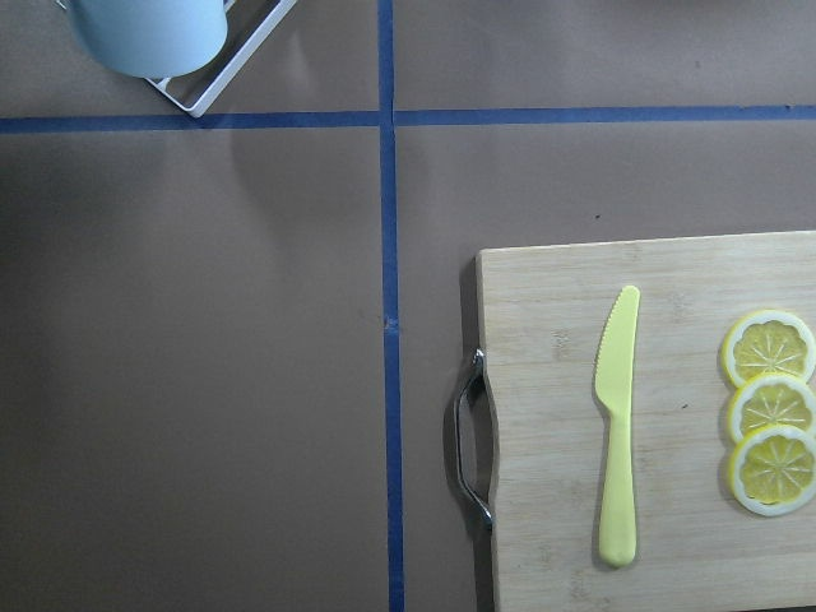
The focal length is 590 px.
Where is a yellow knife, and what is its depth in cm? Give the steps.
Pixel: (616, 351)
Endpoints: (613, 565), (617, 297)
Size in pixels = sqrt((617 - 613)^2 + (565 - 297)^2) = 268 px
Real size: about 16.5 cm
Depth = focal length * real size / size in pixels = 590 * 16.5 / 268 = 36.3 cm
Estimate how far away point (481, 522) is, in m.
0.38
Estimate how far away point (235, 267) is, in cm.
37.7
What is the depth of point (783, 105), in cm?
39.0
